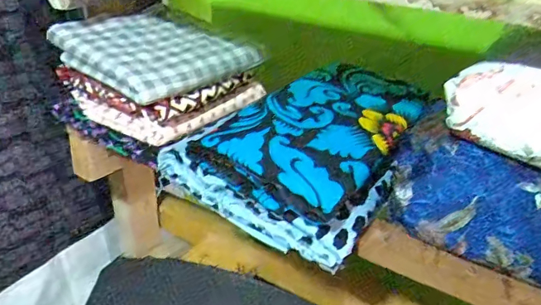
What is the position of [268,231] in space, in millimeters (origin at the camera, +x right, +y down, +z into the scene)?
(-2, 70, 412)

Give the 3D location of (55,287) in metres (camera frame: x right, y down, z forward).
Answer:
(-0.337, 0.211, 0.733)

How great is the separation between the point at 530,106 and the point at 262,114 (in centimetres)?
23.1

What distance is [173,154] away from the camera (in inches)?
17.52

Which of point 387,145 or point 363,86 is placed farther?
point 363,86

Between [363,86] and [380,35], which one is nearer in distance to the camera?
[363,86]

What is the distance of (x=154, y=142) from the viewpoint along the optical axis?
1.586 ft

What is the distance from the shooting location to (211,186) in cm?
43.3

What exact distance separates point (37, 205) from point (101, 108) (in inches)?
9.29

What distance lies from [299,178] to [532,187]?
17.8 cm

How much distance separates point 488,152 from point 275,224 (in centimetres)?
18.2

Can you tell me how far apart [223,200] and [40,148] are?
1.148 feet

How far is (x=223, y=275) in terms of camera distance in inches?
25.42

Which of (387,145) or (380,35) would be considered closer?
(387,145)

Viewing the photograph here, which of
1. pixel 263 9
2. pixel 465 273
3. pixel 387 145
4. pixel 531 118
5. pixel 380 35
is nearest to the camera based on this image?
pixel 531 118

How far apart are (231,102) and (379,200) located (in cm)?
22.3

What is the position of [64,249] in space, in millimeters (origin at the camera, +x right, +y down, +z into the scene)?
(-323, 153, 734)

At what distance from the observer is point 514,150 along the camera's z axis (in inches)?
13.94

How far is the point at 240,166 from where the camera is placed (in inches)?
15.75

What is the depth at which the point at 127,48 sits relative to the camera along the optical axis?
1.658 ft

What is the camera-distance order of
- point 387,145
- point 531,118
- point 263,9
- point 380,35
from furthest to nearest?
1. point 263,9
2. point 380,35
3. point 387,145
4. point 531,118

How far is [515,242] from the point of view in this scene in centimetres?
35.9

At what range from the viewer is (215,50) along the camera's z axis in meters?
0.534
